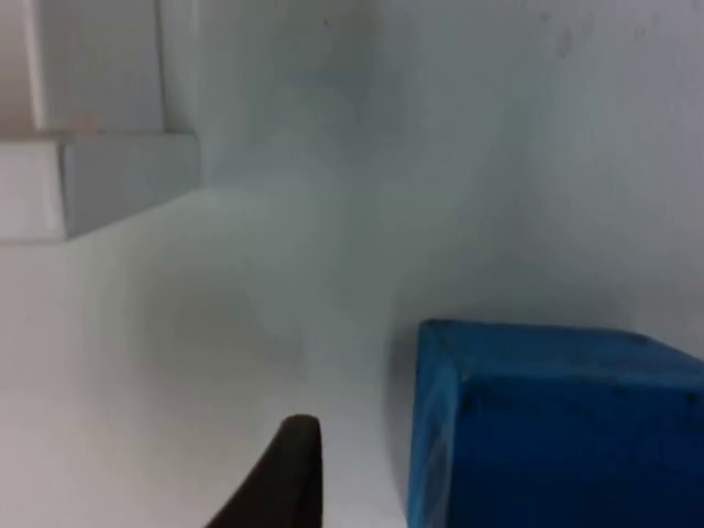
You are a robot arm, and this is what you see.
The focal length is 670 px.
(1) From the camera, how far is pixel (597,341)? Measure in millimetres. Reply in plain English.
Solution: 140 mm, roughly.
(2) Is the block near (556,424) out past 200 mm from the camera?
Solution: nope
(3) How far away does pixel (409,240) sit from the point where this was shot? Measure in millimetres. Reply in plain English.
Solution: Maybe 153 mm.
